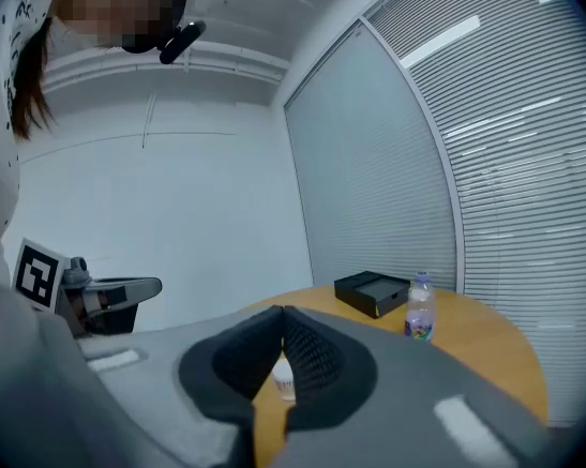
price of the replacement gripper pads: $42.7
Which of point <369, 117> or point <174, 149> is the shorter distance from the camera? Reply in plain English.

point <369, 117>

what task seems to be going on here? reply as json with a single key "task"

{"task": "reaching for a small white object on the table with a gripper"}

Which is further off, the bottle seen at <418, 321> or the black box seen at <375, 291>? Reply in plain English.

The farther one is the black box.

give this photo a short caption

gripper's view of a tabletop

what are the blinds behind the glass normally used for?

they're used to block light and give some privacy.

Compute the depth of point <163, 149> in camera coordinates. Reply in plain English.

Close to 1.097m.

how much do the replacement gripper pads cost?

the replacement gripper pads cost $42.7.

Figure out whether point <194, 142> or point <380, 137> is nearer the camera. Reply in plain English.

I'd say point <380, 137>.

